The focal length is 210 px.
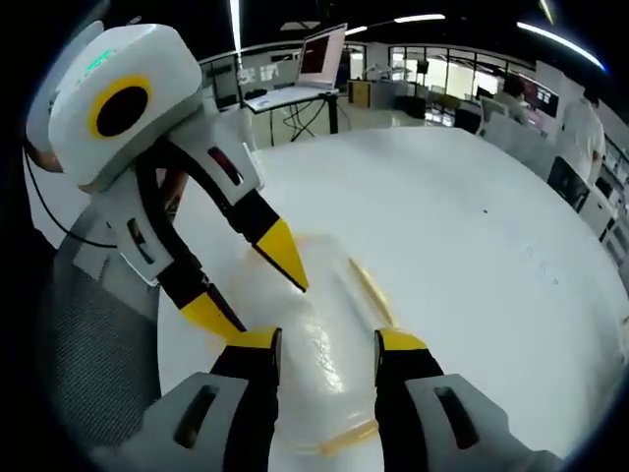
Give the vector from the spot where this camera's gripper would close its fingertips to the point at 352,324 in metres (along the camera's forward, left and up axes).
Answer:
(0.080, -0.020, -0.035)

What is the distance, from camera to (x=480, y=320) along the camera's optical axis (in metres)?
0.187

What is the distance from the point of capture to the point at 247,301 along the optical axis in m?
0.234

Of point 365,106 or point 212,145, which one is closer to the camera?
point 212,145

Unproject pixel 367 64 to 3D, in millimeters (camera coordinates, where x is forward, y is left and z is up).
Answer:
(3650, -1073, 4242)

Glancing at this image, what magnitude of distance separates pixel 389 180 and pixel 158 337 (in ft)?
1.593

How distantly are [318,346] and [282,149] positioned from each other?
531 millimetres

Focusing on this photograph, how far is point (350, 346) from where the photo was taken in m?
0.191

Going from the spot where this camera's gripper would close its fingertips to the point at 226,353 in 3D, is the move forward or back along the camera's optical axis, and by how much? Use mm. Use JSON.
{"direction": "back", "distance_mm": 53}

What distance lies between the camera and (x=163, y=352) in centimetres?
17.9

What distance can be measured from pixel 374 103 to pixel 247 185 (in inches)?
190.88

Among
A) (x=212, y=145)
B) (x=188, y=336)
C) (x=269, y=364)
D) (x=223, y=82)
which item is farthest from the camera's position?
(x=223, y=82)

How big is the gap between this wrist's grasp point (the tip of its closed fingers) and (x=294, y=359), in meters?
0.095

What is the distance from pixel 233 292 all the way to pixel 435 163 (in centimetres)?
53.5

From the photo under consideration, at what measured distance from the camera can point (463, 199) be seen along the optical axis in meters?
0.353

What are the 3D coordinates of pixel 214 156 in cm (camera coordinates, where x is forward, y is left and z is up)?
(9.7, 5.9, 4.5)

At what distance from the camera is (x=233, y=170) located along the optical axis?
0.104 metres

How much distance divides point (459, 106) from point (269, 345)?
457.6cm

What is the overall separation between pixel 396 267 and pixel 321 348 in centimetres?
13.6

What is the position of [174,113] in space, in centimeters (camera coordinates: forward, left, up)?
(6.8, 7.2, 6.1)

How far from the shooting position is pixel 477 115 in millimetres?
2420

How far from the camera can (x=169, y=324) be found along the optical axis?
20.7cm

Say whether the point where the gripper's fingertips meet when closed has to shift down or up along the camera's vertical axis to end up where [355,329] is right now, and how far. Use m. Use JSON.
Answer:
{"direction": "down", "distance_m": 0.040}

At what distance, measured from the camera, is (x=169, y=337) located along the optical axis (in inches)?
7.64

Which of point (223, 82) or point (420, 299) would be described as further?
point (223, 82)

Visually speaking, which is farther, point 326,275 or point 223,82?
point 223,82

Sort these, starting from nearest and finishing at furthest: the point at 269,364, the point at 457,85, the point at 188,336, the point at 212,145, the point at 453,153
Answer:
1. the point at 269,364
2. the point at 212,145
3. the point at 188,336
4. the point at 453,153
5. the point at 457,85
